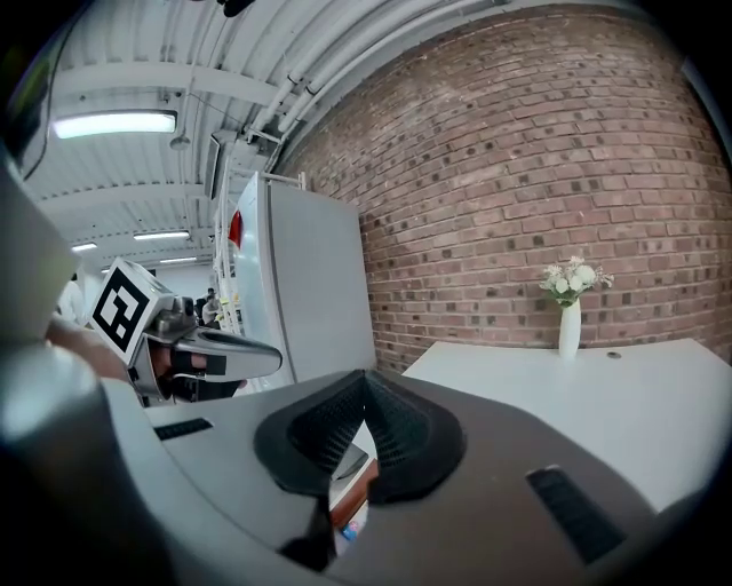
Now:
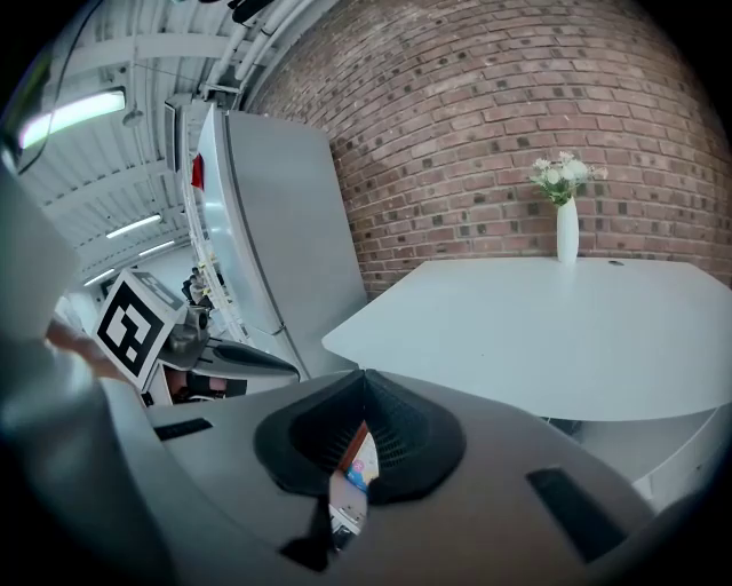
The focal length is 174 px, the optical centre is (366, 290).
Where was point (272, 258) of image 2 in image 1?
[297, 329]
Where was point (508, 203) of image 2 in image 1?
[518, 298]
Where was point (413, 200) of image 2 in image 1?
[430, 285]
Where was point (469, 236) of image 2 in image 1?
[479, 325]
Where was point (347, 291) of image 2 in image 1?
[361, 356]
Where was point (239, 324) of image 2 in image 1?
hidden
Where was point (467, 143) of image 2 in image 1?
[485, 239]
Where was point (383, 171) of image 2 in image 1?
[405, 253]
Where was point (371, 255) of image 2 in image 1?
[385, 326]
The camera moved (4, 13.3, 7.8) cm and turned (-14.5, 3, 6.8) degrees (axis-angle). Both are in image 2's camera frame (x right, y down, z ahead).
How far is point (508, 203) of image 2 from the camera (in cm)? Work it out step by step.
Match in image 1: (518, 298)
Lens distortion: too large to triangulate
Depth ≈ 48.2 cm
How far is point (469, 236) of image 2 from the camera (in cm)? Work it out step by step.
Match in image 1: (479, 325)
Lens distortion: too large to triangulate
Depth ≈ 61.4 cm
